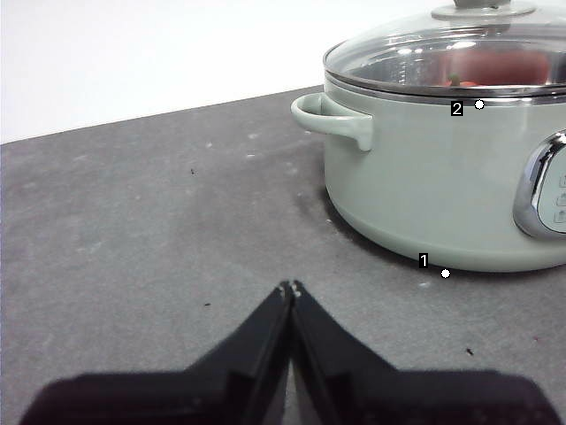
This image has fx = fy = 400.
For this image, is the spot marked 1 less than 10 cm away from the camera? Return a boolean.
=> False
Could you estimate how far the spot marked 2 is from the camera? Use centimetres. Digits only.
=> 22.5
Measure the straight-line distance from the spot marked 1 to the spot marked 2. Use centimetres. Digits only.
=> 13.8
